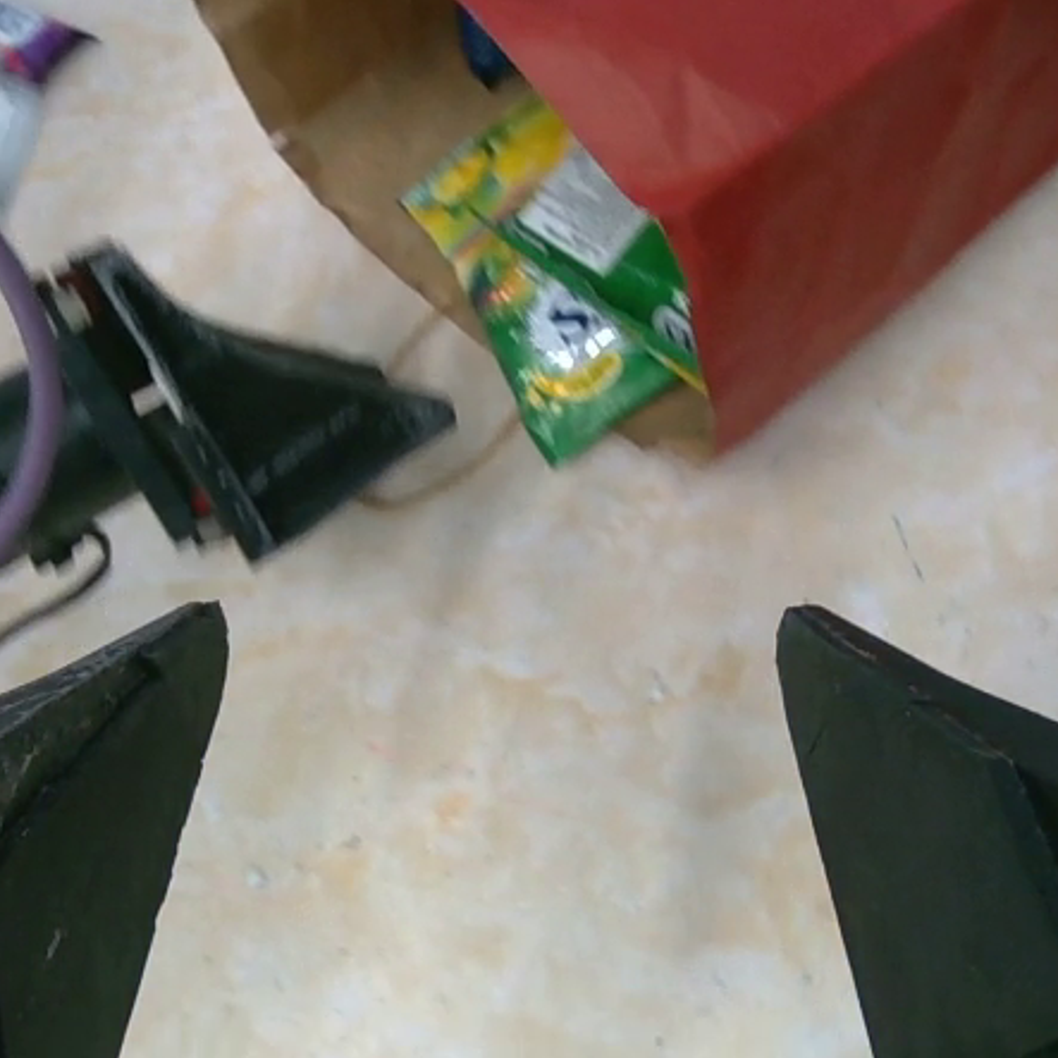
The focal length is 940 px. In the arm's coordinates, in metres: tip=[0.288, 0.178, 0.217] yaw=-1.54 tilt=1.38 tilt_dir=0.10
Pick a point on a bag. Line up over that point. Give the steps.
Bag: at (820, 127)
Spot straight below the gripper: (718, 821)
Offset right in the picture ≈ 0.065 m
Offset up in the picture ≈ 0.132 m
Picture right, in the arm's axes = (cos(yaw), sin(yaw)) = (cos(-1.54), sin(-1.54)) = (0.031, -1.000)
Picture up, in the arm's axes = (-sin(yaw), cos(yaw)) = (1.000, 0.031)
Move = offset right · picture right + offset up · picture up = 0.065 · (0.031, -1.000) + 0.132 · (1.000, 0.031) = (0.134, -0.061) m
Target = tip + move = (0.288, 0.178) + (0.134, -0.061) = (0.422, 0.117) m
Distance to move = √(0.134² + (-0.061)²) = 0.147 m
Already lined up (within 0.02 m)? 0.147 ≥ 0.02, so no
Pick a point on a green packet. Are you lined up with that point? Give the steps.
Green packet: at (581, 228)
Spot straight below the gripper: (718, 821)
Offset right in the picture ≈ -0.016 m
Offset up in the picture ≈ 0.195 m
Picture right, in the arm's axes = (cos(yaw), sin(yaw)) = (cos(-1.54), sin(-1.54)) = (0.031, -1.000)
Picture up, in the arm's axes = (-sin(yaw), cos(yaw)) = (1.000, 0.031)
Move = offset right · picture right + offset up · picture up = -0.016 · (0.031, -1.000) + 0.195 · (1.000, 0.031) = (0.195, 0.022) m
Target = tip + move = (0.288, 0.178) + (0.195, 0.022) = (0.483, 0.200) m
Distance to move = √(0.195² + 0.022²) = 0.196 m
Lined up (within 0.02 m)? 0.196 ≥ 0.02, so no
